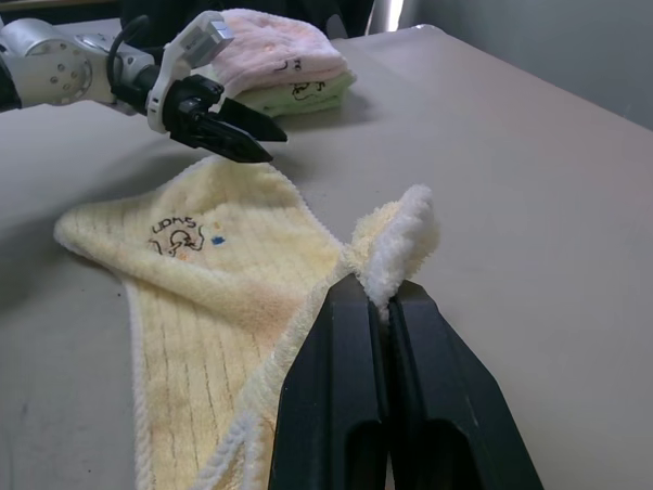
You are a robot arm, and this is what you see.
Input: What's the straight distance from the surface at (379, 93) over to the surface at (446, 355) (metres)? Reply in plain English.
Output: Roughly 0.564 meters in a straight line.
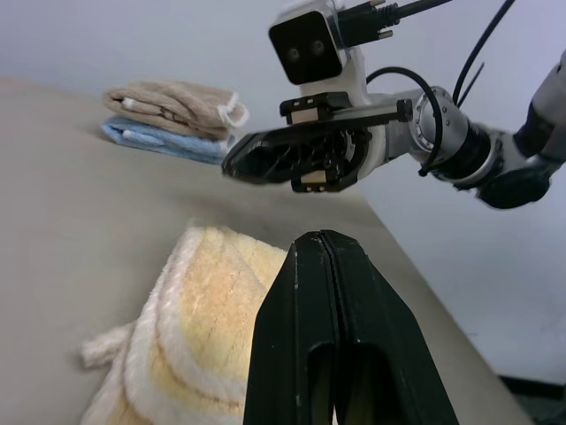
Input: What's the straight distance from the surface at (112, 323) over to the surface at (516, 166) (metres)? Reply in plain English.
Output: Roughly 0.364 meters in a straight line.
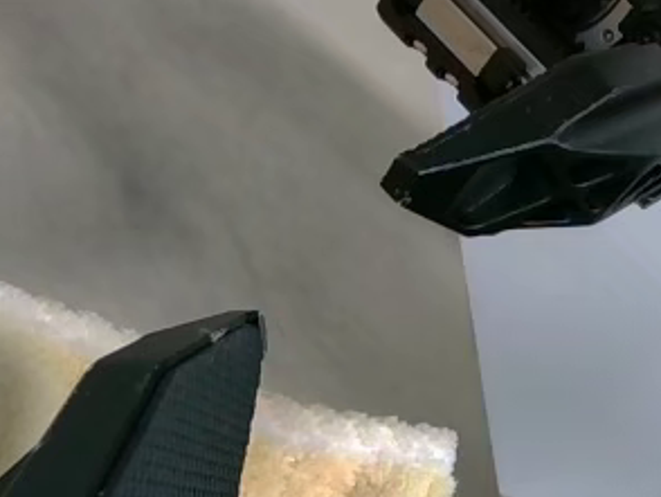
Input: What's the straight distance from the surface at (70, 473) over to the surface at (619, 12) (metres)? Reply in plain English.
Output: Roughly 0.137 meters in a straight line.
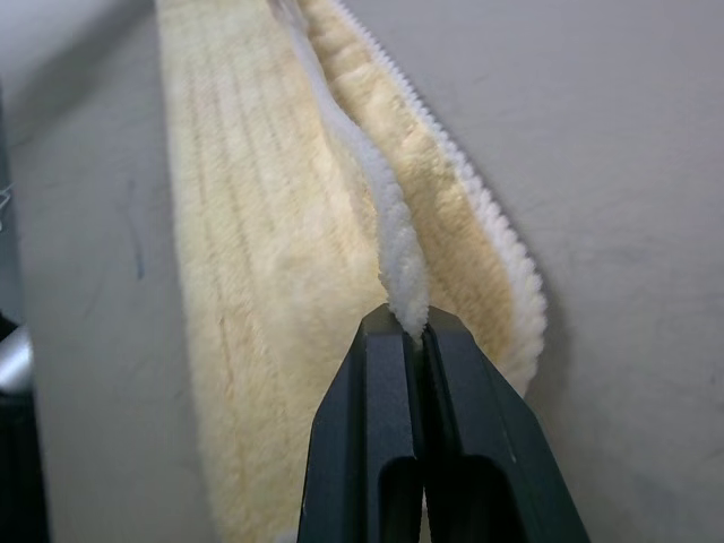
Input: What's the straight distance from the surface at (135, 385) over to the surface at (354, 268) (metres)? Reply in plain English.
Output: Roughly 0.095 meters in a straight line.
